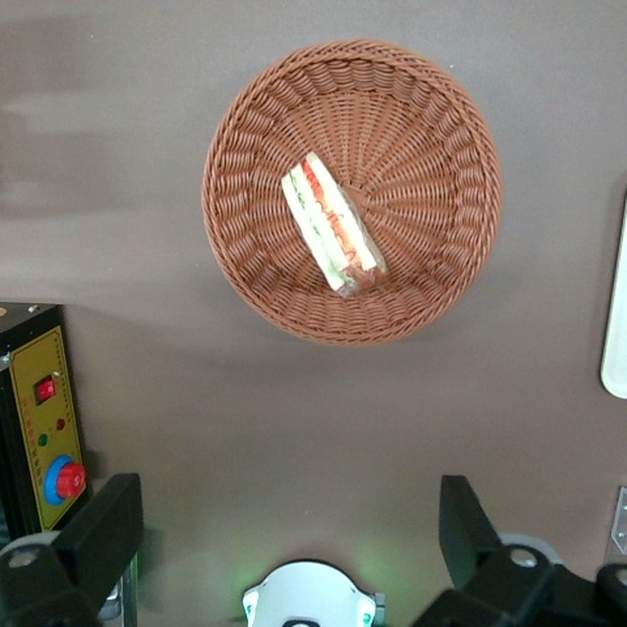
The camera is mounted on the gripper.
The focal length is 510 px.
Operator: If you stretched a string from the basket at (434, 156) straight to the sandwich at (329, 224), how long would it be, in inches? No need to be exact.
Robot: 6 in
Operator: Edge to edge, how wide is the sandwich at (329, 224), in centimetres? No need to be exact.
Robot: 5 cm
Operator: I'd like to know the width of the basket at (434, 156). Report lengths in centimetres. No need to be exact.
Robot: 29 cm
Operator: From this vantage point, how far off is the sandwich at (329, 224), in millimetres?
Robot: 463 mm
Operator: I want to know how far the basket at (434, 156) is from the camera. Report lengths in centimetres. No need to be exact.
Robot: 52 cm
